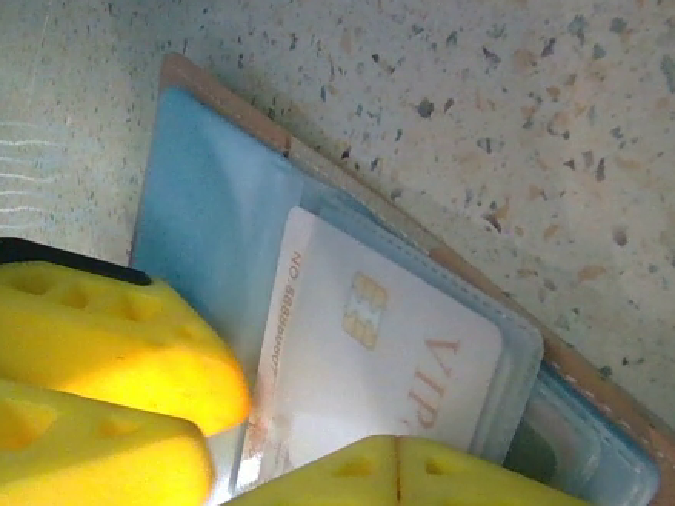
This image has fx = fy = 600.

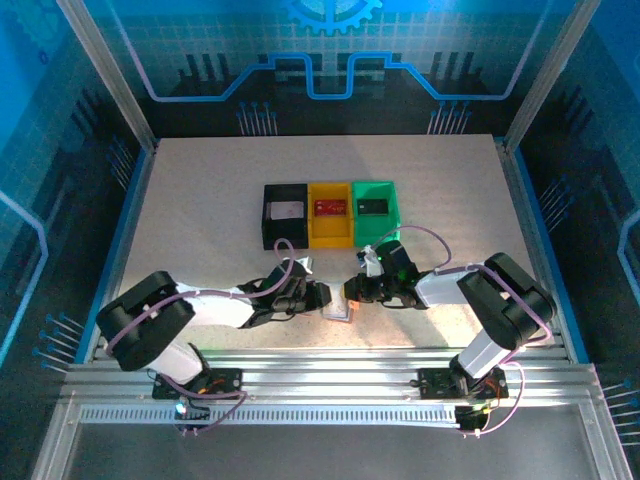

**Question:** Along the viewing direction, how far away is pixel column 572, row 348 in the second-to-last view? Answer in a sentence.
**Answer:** Pixel column 572, row 348 in the second-to-last view sits about 0.082 metres away.

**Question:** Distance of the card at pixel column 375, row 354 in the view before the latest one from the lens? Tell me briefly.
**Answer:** Close to 0.098 metres.

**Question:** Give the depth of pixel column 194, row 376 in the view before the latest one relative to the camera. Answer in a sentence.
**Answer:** Its depth is about 0.127 metres.

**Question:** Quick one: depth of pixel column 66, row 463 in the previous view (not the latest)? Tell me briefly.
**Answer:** Close to 0.093 metres.

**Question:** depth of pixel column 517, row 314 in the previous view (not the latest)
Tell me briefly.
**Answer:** Around 0.086 metres.

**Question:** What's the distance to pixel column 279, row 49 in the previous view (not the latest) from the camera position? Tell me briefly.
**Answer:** Around 0.139 metres.

